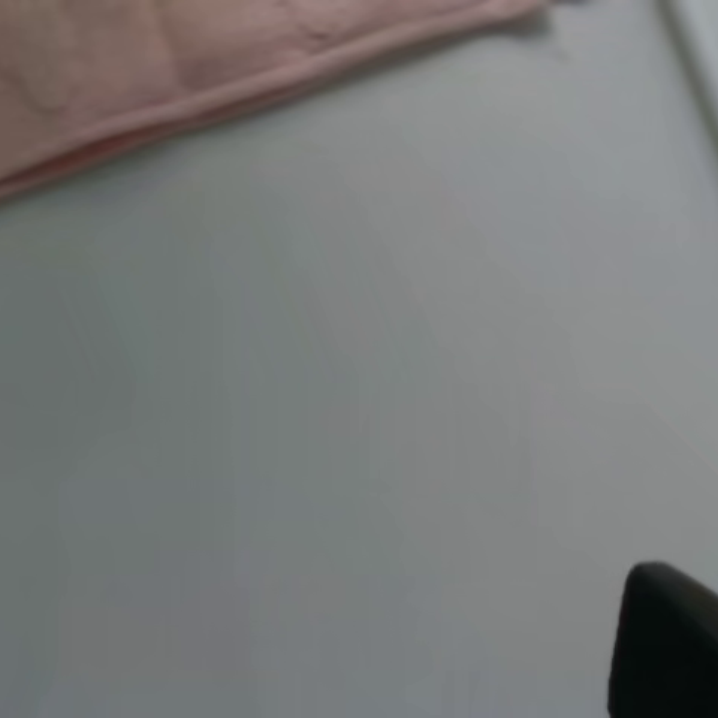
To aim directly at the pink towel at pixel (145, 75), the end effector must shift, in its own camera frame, up.
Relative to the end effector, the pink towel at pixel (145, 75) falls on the left.
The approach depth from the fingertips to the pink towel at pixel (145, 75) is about 0.186 m.
